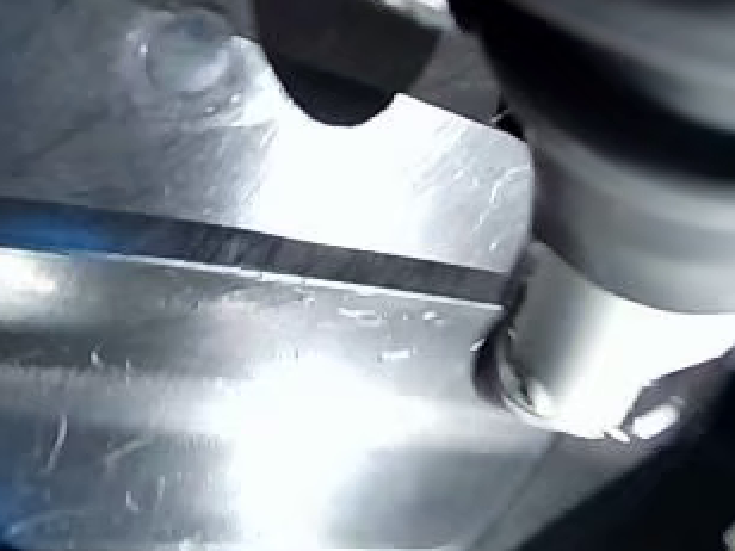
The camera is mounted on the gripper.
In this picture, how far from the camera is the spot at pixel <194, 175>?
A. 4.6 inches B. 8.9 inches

A

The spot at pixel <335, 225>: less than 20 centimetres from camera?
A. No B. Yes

B

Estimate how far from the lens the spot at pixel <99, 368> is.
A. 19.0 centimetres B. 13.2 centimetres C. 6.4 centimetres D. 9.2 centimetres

B

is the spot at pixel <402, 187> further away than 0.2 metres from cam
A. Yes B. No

B

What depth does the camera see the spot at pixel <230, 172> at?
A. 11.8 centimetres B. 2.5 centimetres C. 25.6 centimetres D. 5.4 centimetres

A

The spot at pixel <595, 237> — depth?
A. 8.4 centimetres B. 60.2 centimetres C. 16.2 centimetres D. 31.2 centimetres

A

